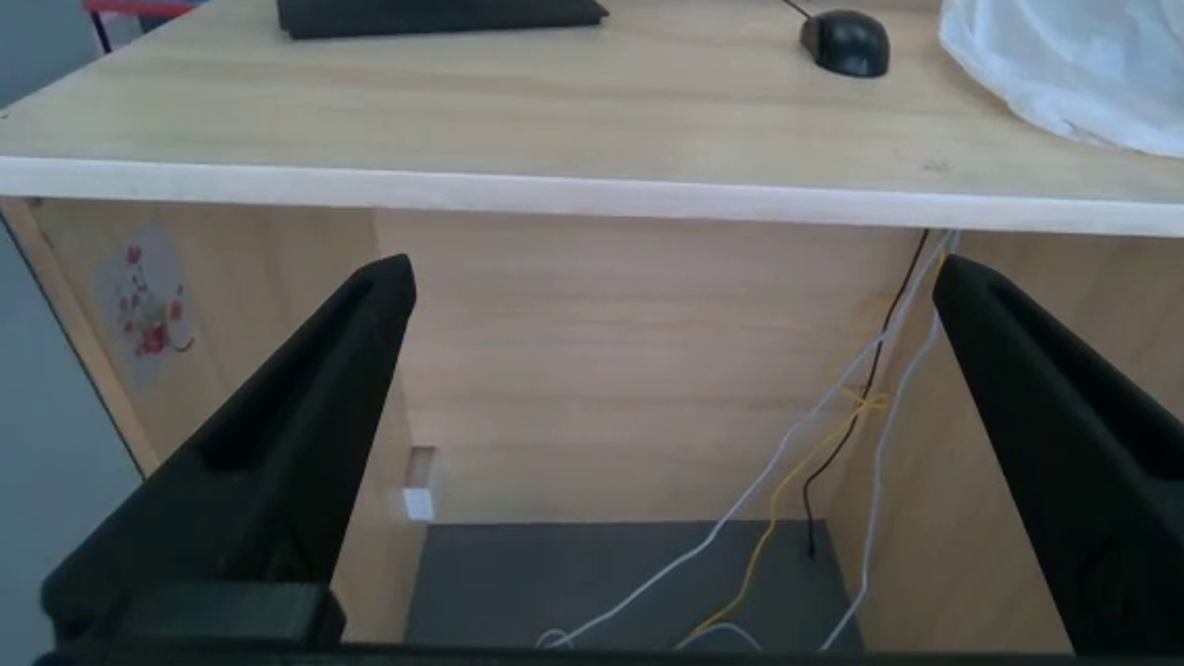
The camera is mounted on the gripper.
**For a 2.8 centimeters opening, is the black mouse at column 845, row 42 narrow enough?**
no

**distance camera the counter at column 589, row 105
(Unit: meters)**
0.380

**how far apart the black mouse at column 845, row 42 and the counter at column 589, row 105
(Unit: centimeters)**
19.8

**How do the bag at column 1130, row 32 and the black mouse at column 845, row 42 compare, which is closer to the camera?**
bag

